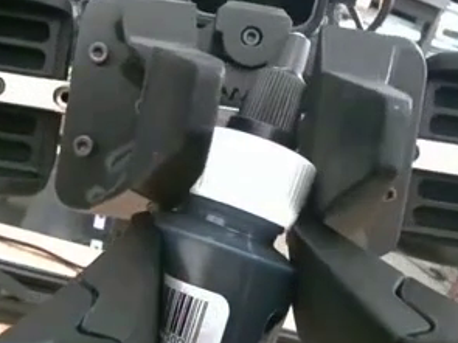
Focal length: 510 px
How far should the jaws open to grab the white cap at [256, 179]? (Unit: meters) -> roughly 0.013 m
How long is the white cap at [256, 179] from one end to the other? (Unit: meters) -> roughly 0.020 m
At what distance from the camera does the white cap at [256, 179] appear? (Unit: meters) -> roughly 0.091 m
